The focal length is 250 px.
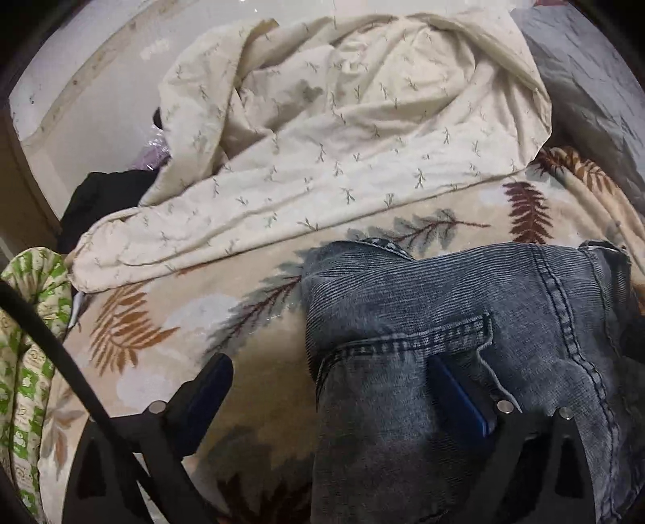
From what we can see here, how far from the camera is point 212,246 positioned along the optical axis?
0.229 m

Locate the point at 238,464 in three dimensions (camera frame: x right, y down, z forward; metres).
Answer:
(-0.050, 0.104, 0.107)

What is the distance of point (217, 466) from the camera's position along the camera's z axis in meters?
0.106

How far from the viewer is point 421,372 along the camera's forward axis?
3.77 inches

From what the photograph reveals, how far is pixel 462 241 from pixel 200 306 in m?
0.226

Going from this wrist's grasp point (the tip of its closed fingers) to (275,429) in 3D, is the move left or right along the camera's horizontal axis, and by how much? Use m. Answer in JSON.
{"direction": "left", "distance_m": 0.029}

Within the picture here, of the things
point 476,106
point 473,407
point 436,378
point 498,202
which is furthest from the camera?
point 476,106

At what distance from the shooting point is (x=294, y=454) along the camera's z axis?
11.0 cm

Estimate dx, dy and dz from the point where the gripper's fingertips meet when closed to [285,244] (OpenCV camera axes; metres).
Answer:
(-0.037, -0.069, 0.086)

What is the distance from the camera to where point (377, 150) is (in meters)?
0.255

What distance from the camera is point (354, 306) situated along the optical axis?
0.112 meters

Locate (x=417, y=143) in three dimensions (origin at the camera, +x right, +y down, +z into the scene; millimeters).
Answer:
(108, -167, 247)

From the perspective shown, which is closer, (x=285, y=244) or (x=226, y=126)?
(x=285, y=244)

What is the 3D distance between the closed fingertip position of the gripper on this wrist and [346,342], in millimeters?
29

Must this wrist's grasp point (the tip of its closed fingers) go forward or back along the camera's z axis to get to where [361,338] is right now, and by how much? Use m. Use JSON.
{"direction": "back", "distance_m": 0.028}

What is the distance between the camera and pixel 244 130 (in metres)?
0.265

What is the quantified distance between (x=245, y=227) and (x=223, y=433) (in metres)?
0.183

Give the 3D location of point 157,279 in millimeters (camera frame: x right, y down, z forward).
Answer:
(-188, -4, 228)

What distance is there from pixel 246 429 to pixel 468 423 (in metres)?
0.117

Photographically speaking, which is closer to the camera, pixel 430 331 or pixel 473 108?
pixel 430 331

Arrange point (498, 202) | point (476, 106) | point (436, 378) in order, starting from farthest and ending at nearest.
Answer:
1. point (476, 106)
2. point (498, 202)
3. point (436, 378)

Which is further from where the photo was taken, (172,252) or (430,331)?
(172,252)

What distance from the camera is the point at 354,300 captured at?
0.113 m

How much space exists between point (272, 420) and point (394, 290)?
98mm

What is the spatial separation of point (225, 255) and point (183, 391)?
165 millimetres

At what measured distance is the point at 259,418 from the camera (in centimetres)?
12.6

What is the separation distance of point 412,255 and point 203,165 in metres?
0.280
